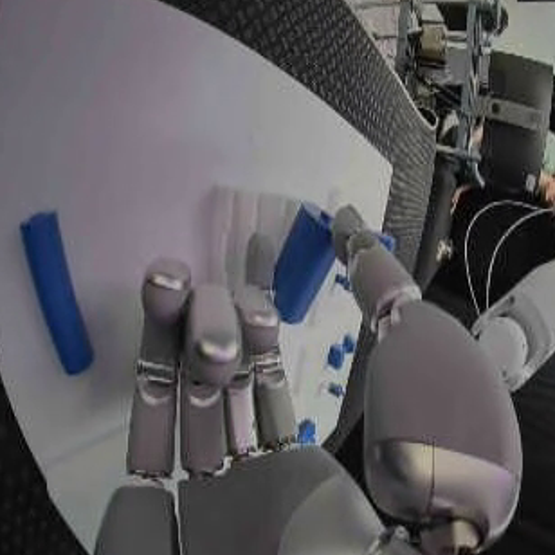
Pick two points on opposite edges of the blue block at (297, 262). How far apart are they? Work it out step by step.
Physical span ≈ 3.1 cm
Edge pixels: (280, 255), (326, 275)
Span in pixels = √((326 - 280)² + (275 - 255)²) = 50 px
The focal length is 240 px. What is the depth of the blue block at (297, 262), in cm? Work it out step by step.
Depth = focal length · physical span / span in pixels = 240 · 3.1 / 50 = 14.9 cm
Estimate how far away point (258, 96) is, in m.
0.119
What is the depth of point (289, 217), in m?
0.169
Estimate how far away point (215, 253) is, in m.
0.129
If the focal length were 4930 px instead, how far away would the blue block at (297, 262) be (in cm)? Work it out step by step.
Depth = focal length · physical span / span in pixels = 4930 · 3.1 / 50 = 305.7 cm
